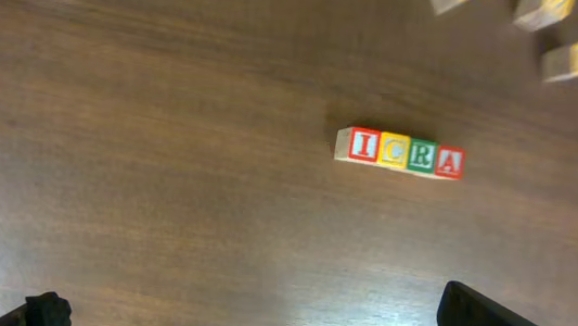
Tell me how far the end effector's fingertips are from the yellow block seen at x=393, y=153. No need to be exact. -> roughly 0.28 m
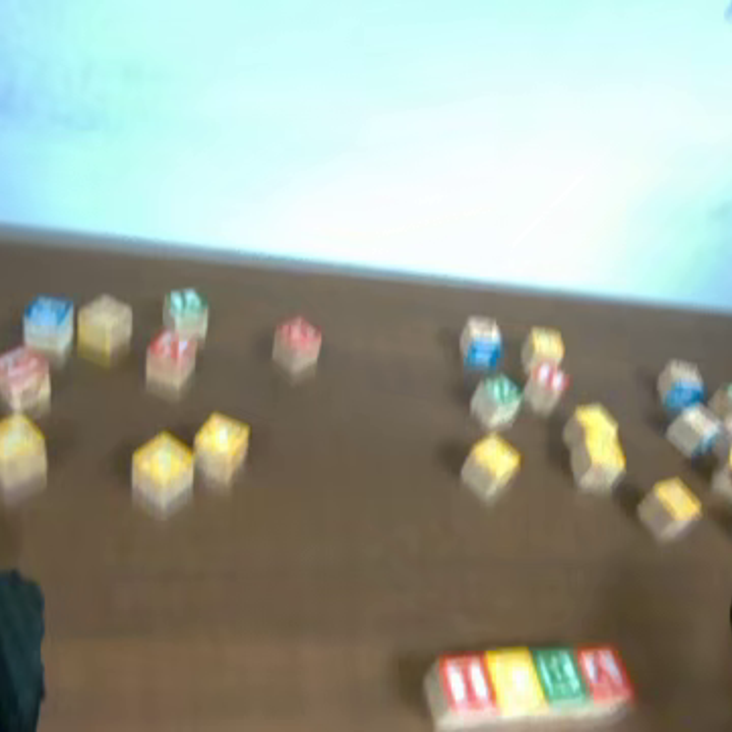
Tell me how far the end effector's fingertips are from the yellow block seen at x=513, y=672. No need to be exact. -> roughly 0.35 m
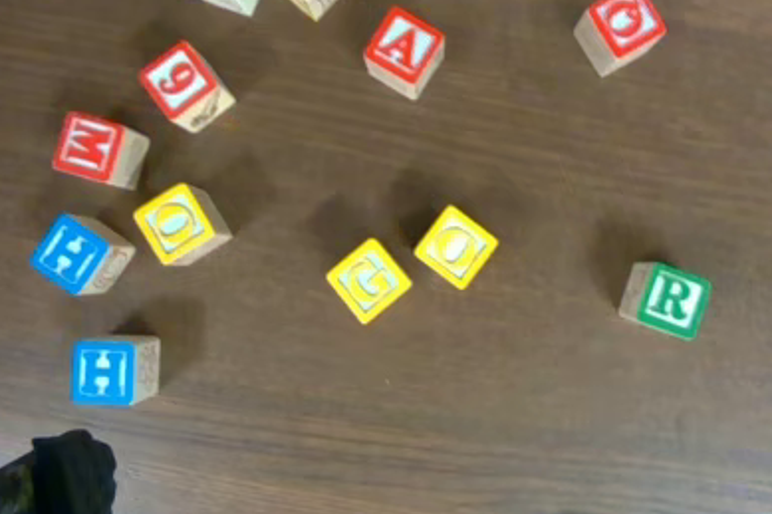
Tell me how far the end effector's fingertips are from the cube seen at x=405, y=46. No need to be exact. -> roughly 0.25 m
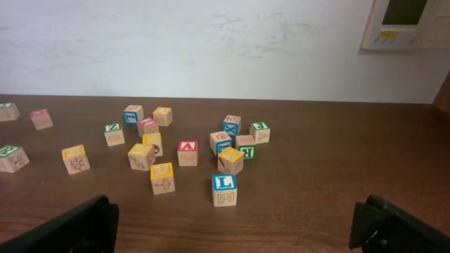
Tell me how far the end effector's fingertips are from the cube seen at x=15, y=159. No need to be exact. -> roughly 0.43 m
